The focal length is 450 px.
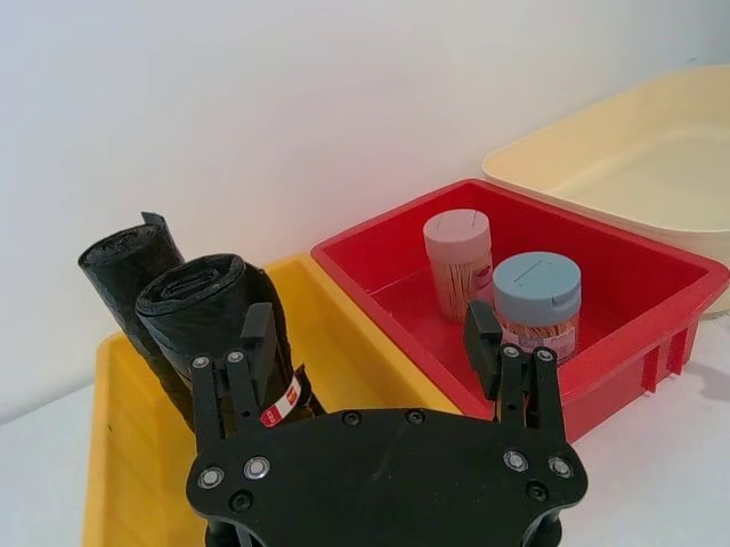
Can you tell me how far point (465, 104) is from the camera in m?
0.495

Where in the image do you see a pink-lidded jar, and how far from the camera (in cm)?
(459, 262), 33.0 cm

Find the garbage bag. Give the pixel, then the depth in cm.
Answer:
(200,301), 17.4 cm

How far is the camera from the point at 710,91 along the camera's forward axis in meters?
0.523

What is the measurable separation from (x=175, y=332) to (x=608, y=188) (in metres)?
0.482

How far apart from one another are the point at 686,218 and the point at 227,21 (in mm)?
441

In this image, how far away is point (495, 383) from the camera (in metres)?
0.145

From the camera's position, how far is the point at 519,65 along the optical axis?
50.7 cm

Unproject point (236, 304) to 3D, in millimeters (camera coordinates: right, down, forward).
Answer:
(-53, 11, 183)

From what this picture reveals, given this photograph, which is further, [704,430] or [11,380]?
[11,380]

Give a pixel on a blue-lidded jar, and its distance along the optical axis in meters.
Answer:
(536, 301), 0.248 meters

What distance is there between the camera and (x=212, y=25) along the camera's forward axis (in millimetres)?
359

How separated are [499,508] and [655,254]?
247 millimetres

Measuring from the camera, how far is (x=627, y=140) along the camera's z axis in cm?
53.8

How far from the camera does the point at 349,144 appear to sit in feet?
1.481

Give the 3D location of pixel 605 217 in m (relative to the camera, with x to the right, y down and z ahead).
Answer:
(0.169, -0.044, 0.317)

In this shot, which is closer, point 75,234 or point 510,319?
point 510,319

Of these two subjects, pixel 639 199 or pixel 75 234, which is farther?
pixel 639 199

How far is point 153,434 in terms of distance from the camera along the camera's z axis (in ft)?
1.114

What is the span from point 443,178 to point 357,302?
0.264m
